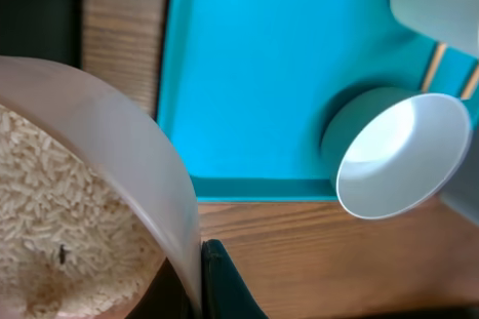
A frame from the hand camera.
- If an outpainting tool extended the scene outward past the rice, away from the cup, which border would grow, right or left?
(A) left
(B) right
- A
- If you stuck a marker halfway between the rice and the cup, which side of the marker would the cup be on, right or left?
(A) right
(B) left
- A
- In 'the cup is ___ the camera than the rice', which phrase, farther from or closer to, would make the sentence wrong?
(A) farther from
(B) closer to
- B
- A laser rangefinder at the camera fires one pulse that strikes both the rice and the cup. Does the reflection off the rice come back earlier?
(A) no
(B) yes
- B
